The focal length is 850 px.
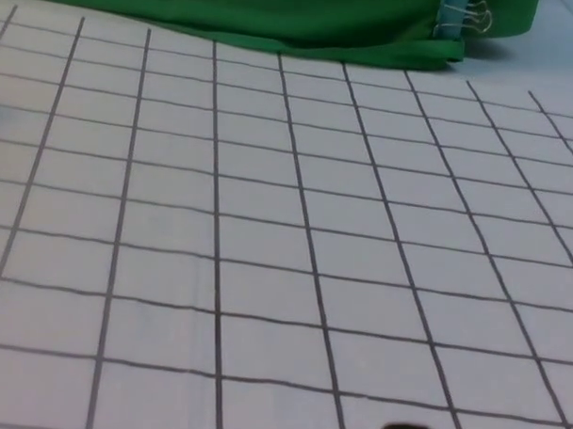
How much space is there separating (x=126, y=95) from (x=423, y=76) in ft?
0.737

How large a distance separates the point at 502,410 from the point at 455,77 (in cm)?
34.7

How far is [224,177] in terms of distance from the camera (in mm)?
473

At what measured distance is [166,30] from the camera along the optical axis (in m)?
0.635

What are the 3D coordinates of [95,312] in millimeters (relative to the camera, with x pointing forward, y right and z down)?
(356, -81, 42)

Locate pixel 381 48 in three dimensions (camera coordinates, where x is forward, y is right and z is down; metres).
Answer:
(0.645, 0.068, -0.121)

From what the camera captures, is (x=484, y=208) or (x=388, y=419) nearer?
(x=388, y=419)

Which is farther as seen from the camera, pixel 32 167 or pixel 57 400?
pixel 32 167

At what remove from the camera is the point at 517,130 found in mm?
587

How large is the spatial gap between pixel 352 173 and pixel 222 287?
5.71 inches

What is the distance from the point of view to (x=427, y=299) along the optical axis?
0.408m

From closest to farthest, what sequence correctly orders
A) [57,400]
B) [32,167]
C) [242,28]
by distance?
[57,400] → [32,167] → [242,28]

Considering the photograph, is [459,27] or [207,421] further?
[459,27]

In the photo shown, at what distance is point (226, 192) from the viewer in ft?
1.509

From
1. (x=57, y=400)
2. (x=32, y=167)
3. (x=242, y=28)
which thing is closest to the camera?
(x=57, y=400)

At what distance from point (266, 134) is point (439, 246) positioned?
135 millimetres

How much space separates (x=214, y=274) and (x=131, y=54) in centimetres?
25.1

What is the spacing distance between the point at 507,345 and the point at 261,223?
0.433 ft

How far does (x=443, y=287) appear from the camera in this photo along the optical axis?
0.419 m

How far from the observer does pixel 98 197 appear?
1.420 feet

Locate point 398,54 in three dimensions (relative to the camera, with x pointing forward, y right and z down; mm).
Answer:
(644, 80, -117)

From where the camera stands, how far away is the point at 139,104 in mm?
531

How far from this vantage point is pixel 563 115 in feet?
2.030
